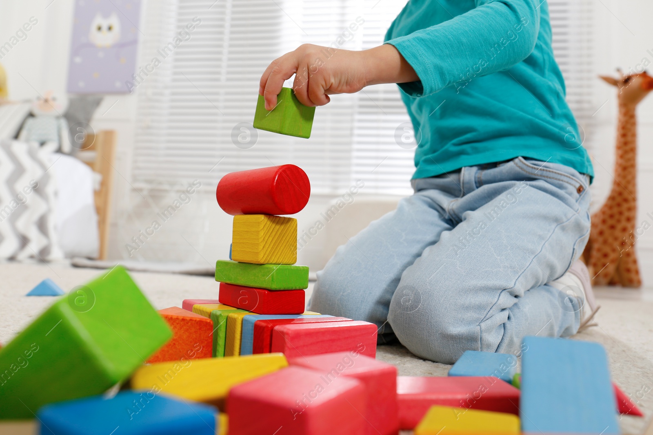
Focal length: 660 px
Determine the physical width of the red wooden cylinder. Reply in plain English.
Answer:
Probably around 2.5 centimeters.
Which one's nearer, the red wooden block located at (453, 396) or the green rectangular block located at (263, 275)? Reply in plain English.
Answer:
The red wooden block is closer.
